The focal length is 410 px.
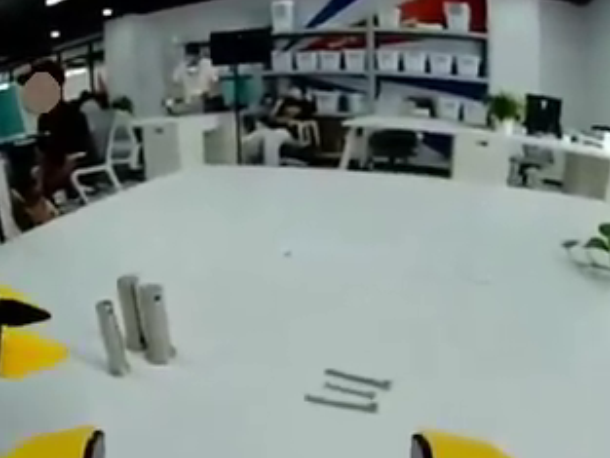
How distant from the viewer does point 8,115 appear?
4.819ft

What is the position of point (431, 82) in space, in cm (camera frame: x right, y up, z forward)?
(170.0, 189.6, 500.8)

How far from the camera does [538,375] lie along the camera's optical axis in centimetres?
29.7

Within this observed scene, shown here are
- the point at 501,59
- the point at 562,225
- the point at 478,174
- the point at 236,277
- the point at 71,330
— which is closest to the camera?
the point at 71,330

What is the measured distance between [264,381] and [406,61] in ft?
17.84

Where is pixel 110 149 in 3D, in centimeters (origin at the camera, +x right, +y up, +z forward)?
(-117.3, 50.7, 229.6)

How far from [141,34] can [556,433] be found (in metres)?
6.58

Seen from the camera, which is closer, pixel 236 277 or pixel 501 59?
pixel 236 277

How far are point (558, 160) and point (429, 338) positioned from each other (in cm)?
434.3

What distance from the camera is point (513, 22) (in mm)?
4564

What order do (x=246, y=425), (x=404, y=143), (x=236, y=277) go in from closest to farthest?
(x=246, y=425) < (x=236, y=277) < (x=404, y=143)

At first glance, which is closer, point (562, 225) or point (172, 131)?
point (562, 225)

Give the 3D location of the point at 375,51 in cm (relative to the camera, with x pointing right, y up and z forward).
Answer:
(99.1, 233.5, 508.7)

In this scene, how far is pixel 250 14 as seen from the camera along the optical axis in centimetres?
535.5

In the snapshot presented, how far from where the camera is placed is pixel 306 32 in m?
5.29

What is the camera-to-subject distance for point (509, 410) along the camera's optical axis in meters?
0.26

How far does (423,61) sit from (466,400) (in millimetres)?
5433

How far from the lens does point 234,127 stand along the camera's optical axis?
419.5 cm

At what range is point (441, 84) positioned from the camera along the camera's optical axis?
4.99 metres

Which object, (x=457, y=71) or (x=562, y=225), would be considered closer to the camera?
(x=562, y=225)

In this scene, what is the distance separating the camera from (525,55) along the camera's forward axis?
462.9 cm

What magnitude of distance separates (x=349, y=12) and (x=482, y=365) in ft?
19.23

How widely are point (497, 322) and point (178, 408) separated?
0.31 metres
